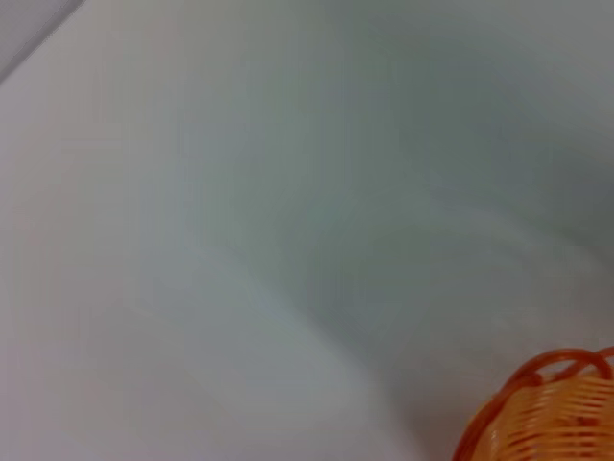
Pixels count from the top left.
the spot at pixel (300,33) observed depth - 0.30 metres
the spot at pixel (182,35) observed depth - 0.30 metres
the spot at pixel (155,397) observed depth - 0.26 metres
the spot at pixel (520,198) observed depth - 0.28 metres
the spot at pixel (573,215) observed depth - 0.27 metres
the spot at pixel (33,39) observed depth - 0.30 metres
